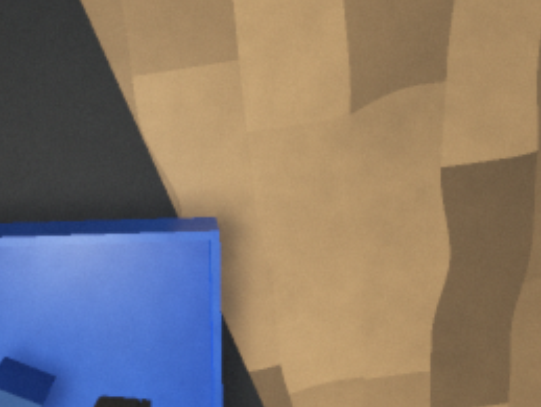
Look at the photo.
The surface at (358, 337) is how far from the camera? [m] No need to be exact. 0.27 m
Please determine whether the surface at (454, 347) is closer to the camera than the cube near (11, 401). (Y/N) N
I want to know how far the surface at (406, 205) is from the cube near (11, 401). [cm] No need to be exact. 22 cm
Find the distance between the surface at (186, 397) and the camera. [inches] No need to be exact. 10 in
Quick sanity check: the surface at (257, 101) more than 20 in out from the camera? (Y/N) N
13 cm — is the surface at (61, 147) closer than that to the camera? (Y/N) N
